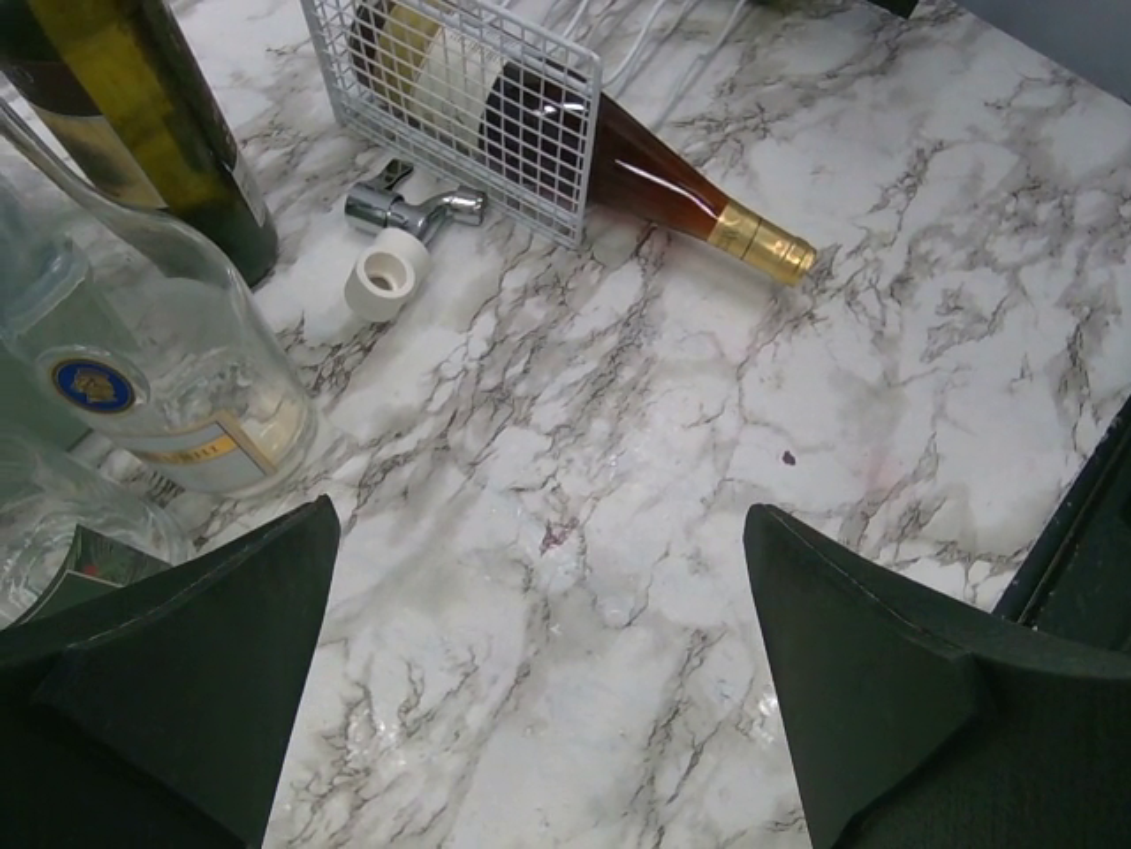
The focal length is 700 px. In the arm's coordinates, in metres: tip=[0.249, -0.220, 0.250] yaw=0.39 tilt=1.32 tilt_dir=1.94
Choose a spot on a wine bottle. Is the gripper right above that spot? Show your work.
Wine bottle: at (103, 69)
Spot straight below the gripper: (535, 664)
Error right in the picture ≈ -0.188 m
Error up in the picture ≈ 0.218 m
Picture right, in the arm's axes = (cos(yaw), sin(yaw)) = (cos(0.39), sin(0.39)) = (0.925, 0.380)
Picture up, in the arm's axes = (-sin(yaw), cos(yaw)) = (-0.380, 0.925)
Move = error right × picture right + error up × picture up = -0.188 × (0.925, 0.380) + 0.218 × (-0.380, 0.925) = (-0.257, 0.130) m
Goal = tip + move = (0.249, -0.220) + (-0.257, 0.130) = (-0.008, -0.090) m
Length of the move = √((-0.257)² + 0.130²) = 0.288 m
Lined up (within 0.02 m)? 0.288 ≥ 0.02, so no
